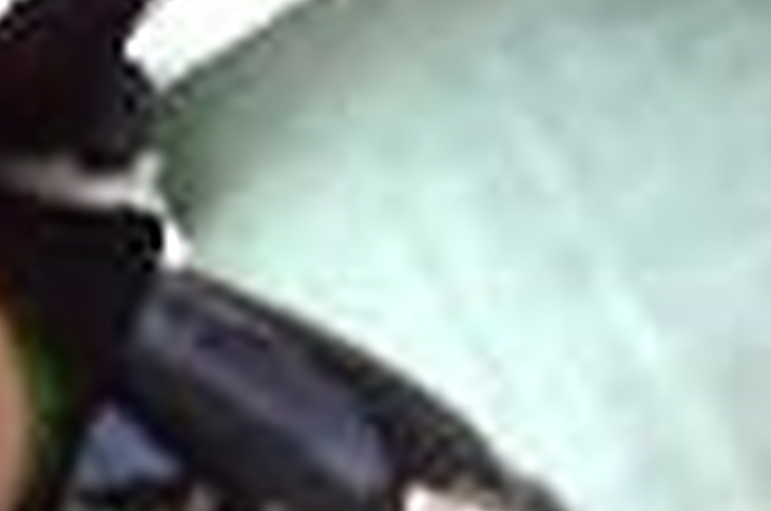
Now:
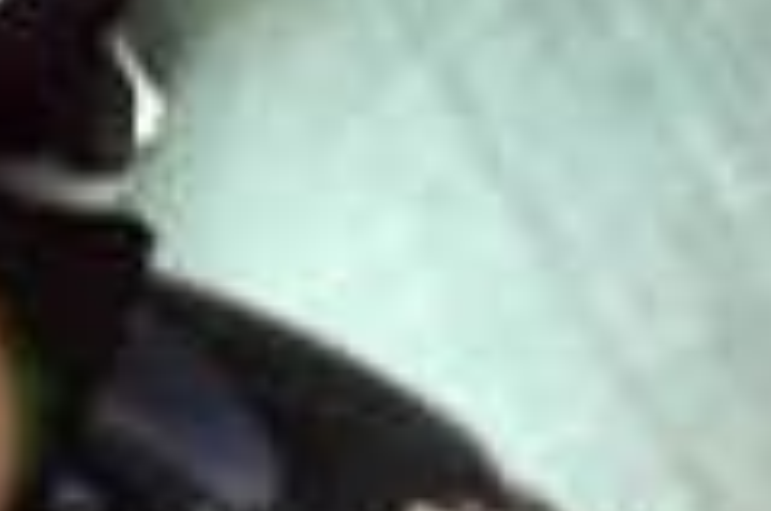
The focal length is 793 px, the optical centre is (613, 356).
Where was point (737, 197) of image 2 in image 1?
[650, 359]
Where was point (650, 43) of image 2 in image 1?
[579, 228]
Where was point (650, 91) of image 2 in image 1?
[580, 267]
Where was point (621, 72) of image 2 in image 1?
[557, 250]
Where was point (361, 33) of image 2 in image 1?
[353, 205]
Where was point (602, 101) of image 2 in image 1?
[543, 275]
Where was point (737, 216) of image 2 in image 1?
[650, 375]
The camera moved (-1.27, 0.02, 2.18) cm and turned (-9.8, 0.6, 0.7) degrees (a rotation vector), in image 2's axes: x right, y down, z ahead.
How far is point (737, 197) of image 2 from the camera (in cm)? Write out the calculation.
In image 1: (650, 359)
Lens distortion: small
Without the rotation = (650, 359) rotated by (9.8, -0.6, -0.7) degrees = (641, 222)
Disparity in x = 641 - 737 = -96 px
Pixels from centre = 641 - 613 = 28 px
Depth = (focal length * move right - pixels from centre * move ahead) / disparity = (793 * (-1.27) - 28 * 2.18) / (-96) = (-1007.11 - 61.04) / (-96) = -1068.15 / (-96) = 11.1 cm
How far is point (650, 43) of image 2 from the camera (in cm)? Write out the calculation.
In image 1: (579, 228)
Lens distortion: too large to triangulate
Depth ~ 10.9 cm
